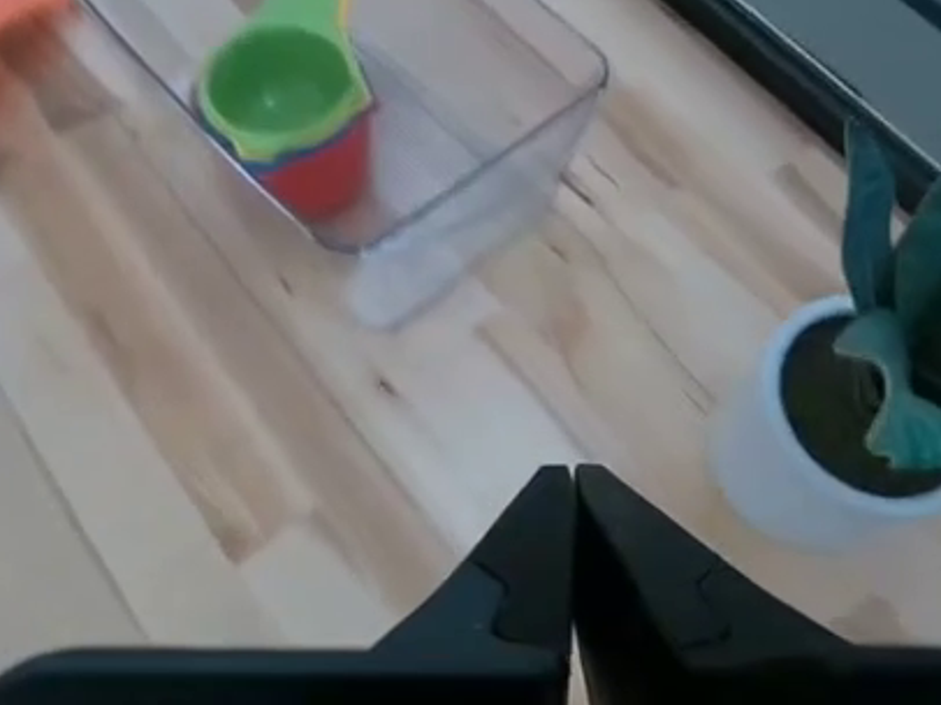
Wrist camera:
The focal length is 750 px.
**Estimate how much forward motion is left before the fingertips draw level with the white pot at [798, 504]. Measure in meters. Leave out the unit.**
0.173

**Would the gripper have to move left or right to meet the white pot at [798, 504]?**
right

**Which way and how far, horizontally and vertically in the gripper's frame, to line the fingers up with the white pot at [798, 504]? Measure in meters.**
right by 0.110 / down by 0.103

